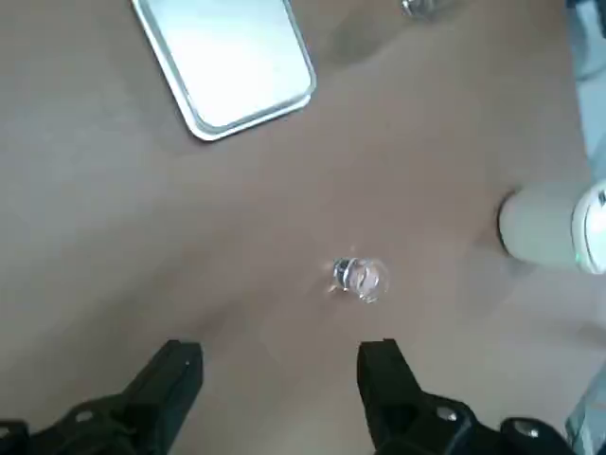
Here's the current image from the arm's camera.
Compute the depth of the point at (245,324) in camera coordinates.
43.0 centimeters
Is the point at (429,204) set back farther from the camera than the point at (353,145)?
Yes
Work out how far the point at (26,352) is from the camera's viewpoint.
33.1 centimeters
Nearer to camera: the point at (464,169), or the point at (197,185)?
The point at (197,185)
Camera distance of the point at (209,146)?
39.3 centimeters
